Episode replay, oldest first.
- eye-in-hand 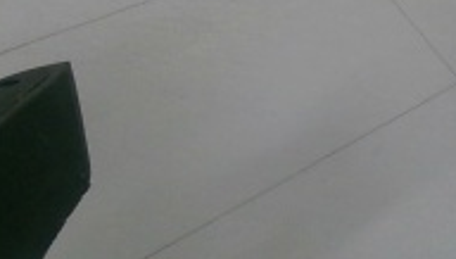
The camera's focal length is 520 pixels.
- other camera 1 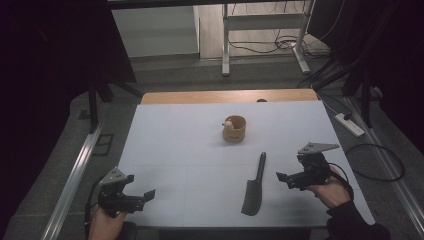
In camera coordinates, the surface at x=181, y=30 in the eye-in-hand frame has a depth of 8.2 inches.
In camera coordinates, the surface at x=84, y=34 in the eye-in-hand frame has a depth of 8.1 inches.
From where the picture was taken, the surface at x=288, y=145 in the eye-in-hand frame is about 7.4 inches away.
